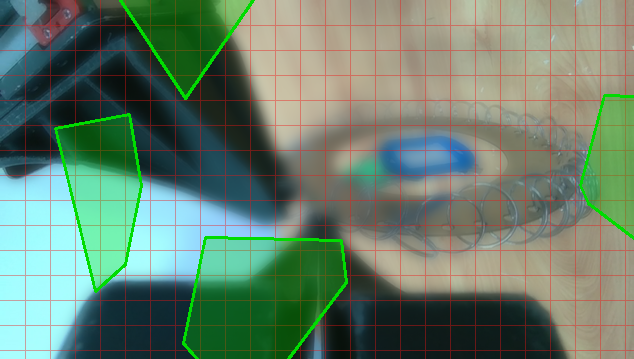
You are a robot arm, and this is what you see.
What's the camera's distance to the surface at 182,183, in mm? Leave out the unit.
127
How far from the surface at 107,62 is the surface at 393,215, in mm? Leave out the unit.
111
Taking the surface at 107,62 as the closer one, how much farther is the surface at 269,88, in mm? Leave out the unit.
396
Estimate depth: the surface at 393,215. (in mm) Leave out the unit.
133
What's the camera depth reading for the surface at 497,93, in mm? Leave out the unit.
240
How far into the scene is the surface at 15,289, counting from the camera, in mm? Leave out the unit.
486
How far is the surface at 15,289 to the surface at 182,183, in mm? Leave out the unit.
570
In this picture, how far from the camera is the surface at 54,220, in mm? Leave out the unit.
509
